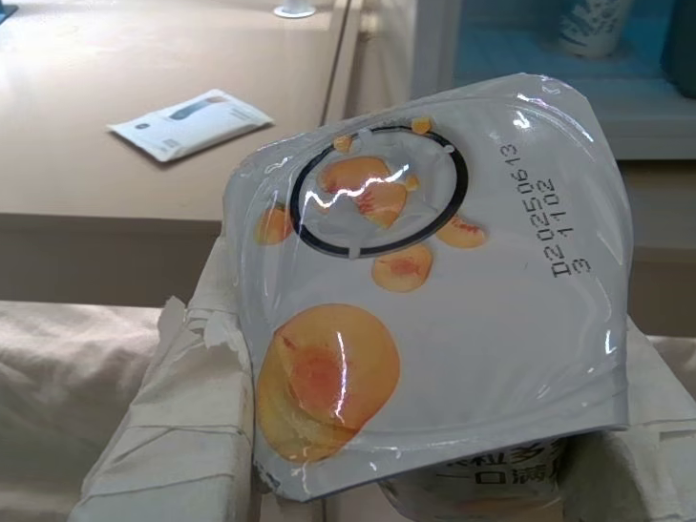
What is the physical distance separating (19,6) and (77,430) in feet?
1.950

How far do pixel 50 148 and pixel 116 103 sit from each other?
0.320 ft

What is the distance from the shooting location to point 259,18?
2.727 feet

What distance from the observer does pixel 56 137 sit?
0.574 m

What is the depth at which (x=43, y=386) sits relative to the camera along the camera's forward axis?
0.788 metres

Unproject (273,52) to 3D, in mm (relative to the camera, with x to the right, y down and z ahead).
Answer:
(-87, -244, 738)

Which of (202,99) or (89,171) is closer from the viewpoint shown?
(89,171)

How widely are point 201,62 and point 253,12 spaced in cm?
17.8

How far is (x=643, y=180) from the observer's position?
20.52 inches

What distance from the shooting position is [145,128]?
22.73 inches

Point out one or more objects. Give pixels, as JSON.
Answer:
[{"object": "cup", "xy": [431, 284]}]

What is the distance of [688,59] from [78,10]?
763 millimetres

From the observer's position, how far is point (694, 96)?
520 millimetres

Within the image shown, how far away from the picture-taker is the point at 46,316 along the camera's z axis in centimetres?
81.2

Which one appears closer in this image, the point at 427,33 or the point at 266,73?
the point at 427,33

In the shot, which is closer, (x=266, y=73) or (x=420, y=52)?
(x=420, y=52)

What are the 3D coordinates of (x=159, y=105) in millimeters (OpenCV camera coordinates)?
(-189, -155, 629)

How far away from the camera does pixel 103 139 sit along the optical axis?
571 mm
